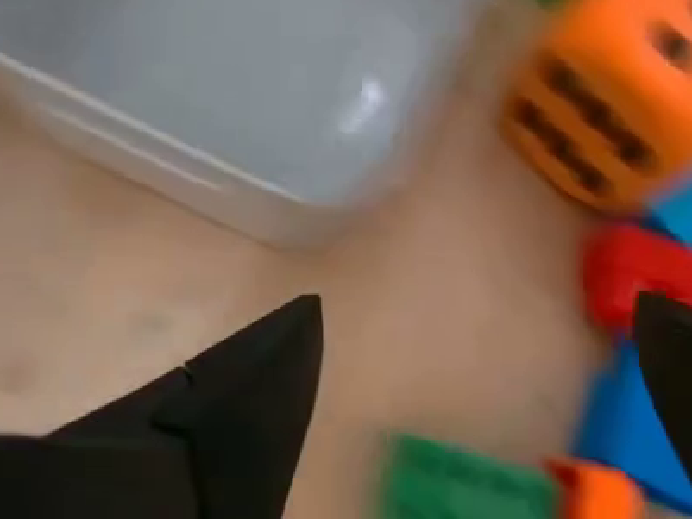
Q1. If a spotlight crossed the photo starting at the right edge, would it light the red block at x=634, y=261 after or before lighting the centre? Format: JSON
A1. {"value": "before"}

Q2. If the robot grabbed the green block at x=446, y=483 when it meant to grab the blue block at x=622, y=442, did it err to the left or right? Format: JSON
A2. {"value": "left"}

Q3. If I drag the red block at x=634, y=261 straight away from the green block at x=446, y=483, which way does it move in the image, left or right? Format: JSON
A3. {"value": "right"}

